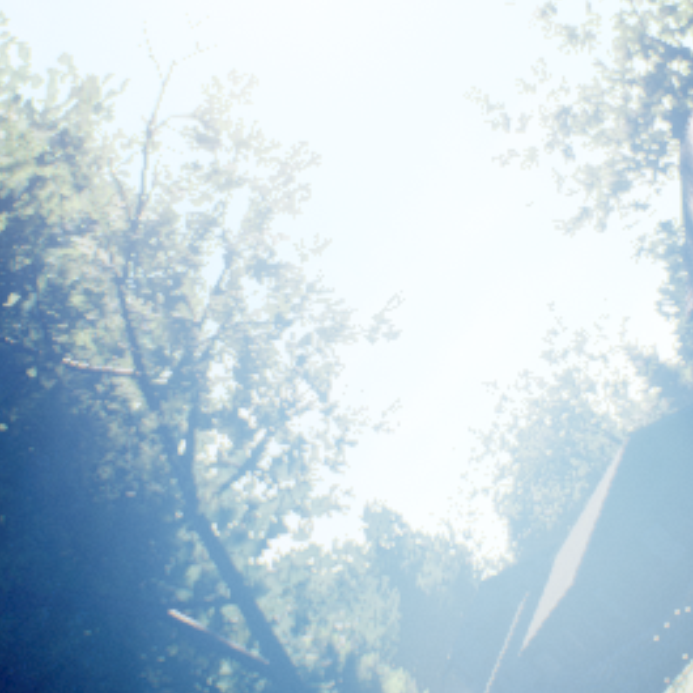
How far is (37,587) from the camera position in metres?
20.7

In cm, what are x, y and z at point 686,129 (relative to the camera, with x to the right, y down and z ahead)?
(1200, -766, 2760)

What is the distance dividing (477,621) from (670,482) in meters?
34.1

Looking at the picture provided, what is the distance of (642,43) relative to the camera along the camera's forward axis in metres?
35.3

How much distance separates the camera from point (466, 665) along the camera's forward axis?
64.7 m

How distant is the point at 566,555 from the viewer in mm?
44154

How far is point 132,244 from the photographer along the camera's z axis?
17375mm

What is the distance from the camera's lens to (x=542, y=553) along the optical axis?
220 ft

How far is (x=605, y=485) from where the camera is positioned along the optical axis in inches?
1433

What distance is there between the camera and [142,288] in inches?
1106

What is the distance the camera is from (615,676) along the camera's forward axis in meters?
43.2

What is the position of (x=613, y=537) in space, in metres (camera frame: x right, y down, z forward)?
(11.18, 7.77, 34.13)

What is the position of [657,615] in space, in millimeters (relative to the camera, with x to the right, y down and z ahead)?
(12439, 10515, 32642)
